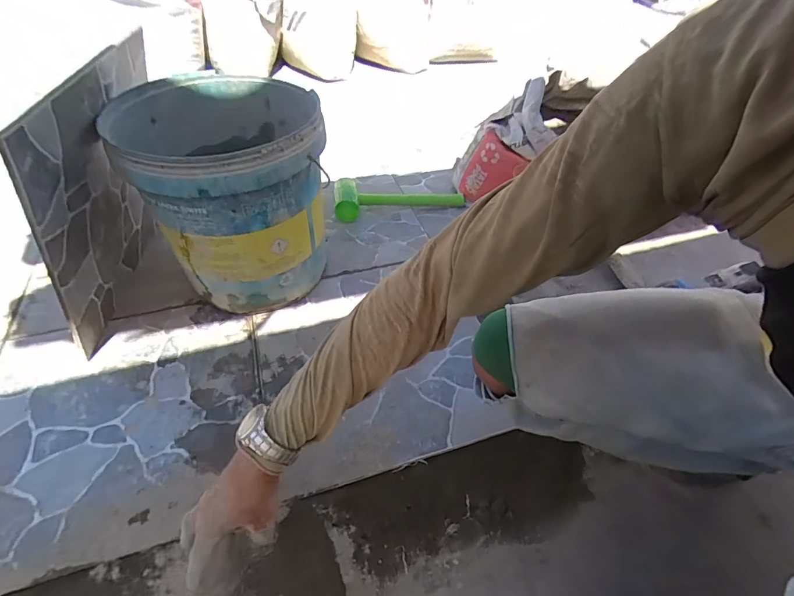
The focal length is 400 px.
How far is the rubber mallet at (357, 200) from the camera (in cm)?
97.3
